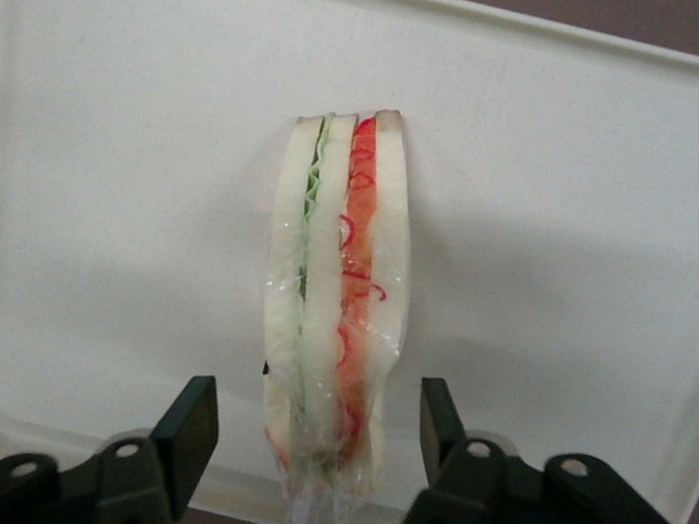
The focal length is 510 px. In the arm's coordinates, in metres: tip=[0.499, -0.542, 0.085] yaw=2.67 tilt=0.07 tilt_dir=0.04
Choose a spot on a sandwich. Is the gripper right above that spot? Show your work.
Sandwich: pixel (336, 306)
Where the gripper would land: (321, 396)
Error right in the image ~ 0.005 m
Error up in the image ~ 0.027 m
Image right, in the arm's axes = (cos(yaw), sin(yaw)) = (cos(2.67), sin(2.67)) = (-0.891, 0.454)
Image up, in the arm's axes = (-sin(yaw), cos(yaw)) = (-0.454, -0.891)
Move = error right * image right + error up * image up = 0.005 * (-0.891, 0.454) + 0.027 * (-0.454, -0.891) = (-0.017, -0.022) m
New position = tip + move = (0.499, -0.542) + (-0.017, -0.022) = (0.482, -0.564) m
Distance to move = sqrt((-0.017)**2 + (-0.022)**2) = 0.028 m
Lined up (within 0.02 m)? 0.028 >= 0.02, so no
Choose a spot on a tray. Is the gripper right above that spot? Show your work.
Tray: pixel (94, 110)
Where the gripper would land: (321, 396)
Error right in the image ~ -0.112 m
Error up in the image ~ 0.094 m
Image right, in the arm's axes = (cos(yaw), sin(yaw)) = (cos(2.67), sin(2.67)) = (-0.891, 0.454)
Image up, in the arm's axes = (-sin(yaw), cos(yaw)) = (-0.454, -0.891)
Move = error right * image right + error up * image up = -0.112 * (-0.891, 0.454) + 0.094 * (-0.454, -0.891) = (0.057, -0.135) m
New position = tip + move = (0.499, -0.542) + (0.057, -0.135) = (0.556, -0.677) m
Distance to move = sqrt(0.057**2 + (-0.135)**2) = 0.147 m
Lined up (within 0.02 m)? 0.147 >= 0.02, so no
